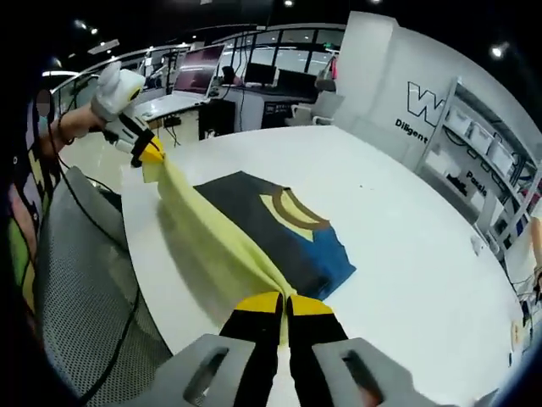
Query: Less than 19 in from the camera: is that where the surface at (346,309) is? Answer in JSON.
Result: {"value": true}
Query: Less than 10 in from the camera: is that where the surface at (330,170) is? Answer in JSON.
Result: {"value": false}
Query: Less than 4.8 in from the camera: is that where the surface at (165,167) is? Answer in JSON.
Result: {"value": false}
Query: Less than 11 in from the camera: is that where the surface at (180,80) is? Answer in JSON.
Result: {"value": false}
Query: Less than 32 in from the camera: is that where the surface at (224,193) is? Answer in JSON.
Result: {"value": true}
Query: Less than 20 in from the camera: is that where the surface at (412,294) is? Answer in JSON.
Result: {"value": true}
